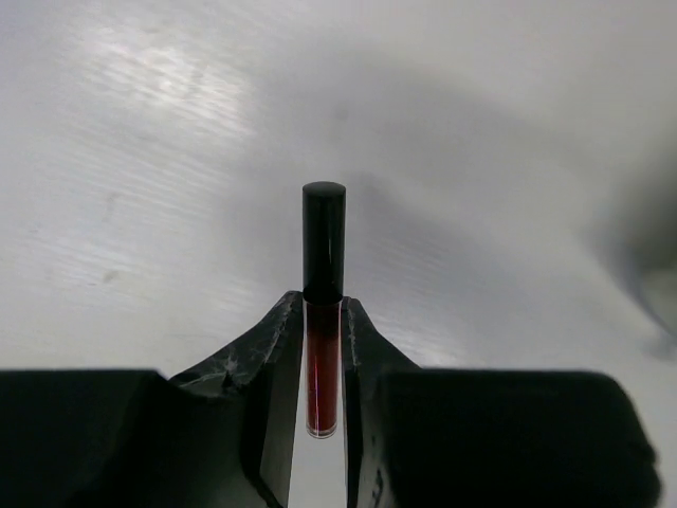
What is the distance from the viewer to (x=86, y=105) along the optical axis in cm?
17.4

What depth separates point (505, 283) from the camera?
22.9 cm

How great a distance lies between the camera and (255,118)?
18.4cm

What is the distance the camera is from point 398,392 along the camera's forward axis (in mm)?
32

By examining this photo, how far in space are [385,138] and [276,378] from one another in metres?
0.14

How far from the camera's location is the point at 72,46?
0.544ft

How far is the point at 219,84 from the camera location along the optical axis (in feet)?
0.58

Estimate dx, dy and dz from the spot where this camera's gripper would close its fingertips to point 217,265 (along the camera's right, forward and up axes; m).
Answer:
(-0.054, 0.055, 0.013)

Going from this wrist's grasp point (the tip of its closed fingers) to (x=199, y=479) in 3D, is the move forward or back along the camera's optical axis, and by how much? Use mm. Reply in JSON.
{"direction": "back", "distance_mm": 101}

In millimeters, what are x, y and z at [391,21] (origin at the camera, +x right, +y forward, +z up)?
(23, 178, 102)

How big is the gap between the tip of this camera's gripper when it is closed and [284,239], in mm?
64

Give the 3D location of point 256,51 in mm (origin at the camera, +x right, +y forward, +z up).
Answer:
(-35, 175, 87)

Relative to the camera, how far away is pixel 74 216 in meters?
0.19

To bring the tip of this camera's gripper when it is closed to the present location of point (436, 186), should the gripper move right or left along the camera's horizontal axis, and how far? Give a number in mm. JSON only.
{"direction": "right", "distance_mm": 54}

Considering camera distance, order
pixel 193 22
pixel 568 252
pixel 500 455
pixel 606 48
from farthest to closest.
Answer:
pixel 568 252, pixel 606 48, pixel 193 22, pixel 500 455

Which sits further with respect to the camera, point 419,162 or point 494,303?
point 494,303

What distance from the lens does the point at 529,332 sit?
0.795 feet

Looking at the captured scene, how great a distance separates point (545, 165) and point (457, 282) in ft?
0.24

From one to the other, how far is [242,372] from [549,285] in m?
0.21

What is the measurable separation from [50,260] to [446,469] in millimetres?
219

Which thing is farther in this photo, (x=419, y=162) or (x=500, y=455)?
(x=419, y=162)

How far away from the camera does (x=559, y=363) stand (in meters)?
0.25

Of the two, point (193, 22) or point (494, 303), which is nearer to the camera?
point (193, 22)

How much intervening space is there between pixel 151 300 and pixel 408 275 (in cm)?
13.2

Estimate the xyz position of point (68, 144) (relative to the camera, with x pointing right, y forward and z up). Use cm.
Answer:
(-11.7, 17.8, 4.9)

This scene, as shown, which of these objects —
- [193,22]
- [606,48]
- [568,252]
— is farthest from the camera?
[568,252]

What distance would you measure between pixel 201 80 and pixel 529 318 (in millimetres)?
211
